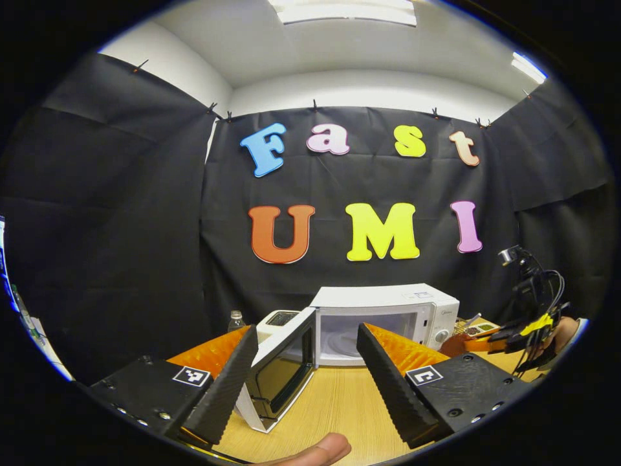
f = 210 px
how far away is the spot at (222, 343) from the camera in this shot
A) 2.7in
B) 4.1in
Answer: B)
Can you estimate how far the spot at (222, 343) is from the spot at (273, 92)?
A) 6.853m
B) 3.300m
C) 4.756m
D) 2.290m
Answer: D)
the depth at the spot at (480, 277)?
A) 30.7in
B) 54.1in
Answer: A)
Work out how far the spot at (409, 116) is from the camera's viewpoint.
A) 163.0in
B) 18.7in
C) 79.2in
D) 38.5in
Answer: D)
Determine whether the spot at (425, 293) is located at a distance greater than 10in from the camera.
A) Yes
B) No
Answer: A)
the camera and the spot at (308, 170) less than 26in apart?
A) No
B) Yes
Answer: A)
